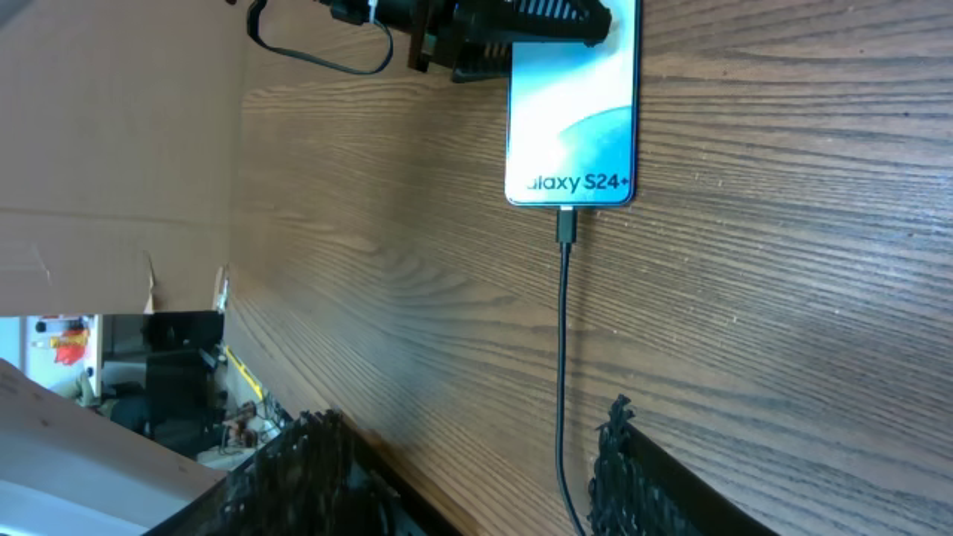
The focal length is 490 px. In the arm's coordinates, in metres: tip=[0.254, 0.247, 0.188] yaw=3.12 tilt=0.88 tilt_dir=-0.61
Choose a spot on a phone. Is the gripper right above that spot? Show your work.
Phone: at (574, 81)
Going straight down, the gripper lands at: (762, 343)
Offset right in the picture ~ -0.097 m
Offset up in the picture ~ 0.151 m
Picture right, in the arm's axes = (cos(yaw), sin(yaw)) = (cos(3.12), sin(3.12)) = (-1.000, 0.022)
Picture up, in the arm's axes = (-sin(yaw), cos(yaw)) = (-0.022, -1.000)
Move = offset right * picture right + offset up * picture up = -0.097 * (-1.000, 0.022) + 0.151 * (-0.022, -1.000) = (0.094, -0.153) m
Goal = tip + move = (0.254, 0.247) + (0.094, -0.153) = (0.348, 0.094) m
Distance to move = sqrt(0.094**2 + (-0.153)**2) = 0.180 m
Lined up (within 0.02 m)? 0.180 >= 0.02, so no
